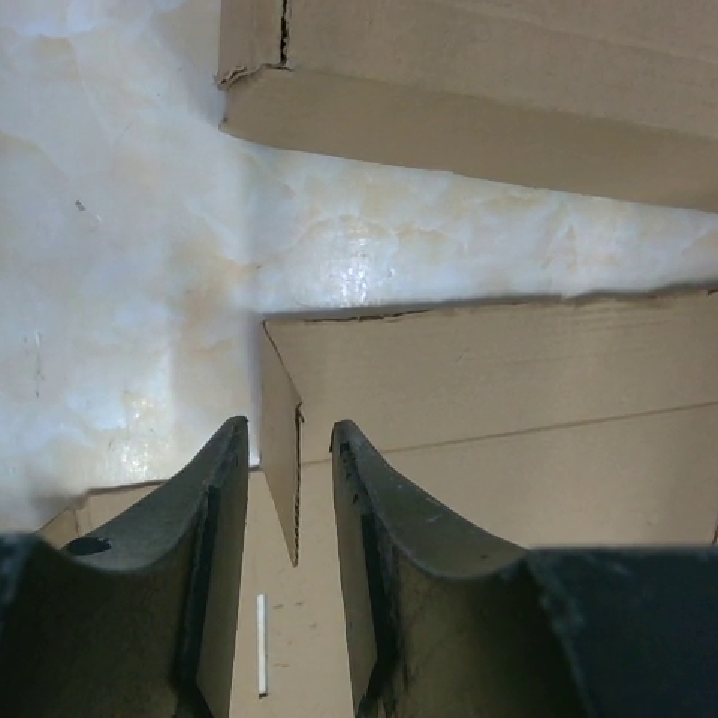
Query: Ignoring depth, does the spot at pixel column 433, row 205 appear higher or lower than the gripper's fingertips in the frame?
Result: In the frame, the spot at pixel column 433, row 205 appears higher than the gripper's fingertips.
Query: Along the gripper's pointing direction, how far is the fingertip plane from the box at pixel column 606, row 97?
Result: It's 55 mm.
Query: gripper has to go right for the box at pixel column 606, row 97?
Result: Yes
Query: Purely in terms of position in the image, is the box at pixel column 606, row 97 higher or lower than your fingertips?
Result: In the image, the box at pixel column 606, row 97 appears higher than the fingertips.
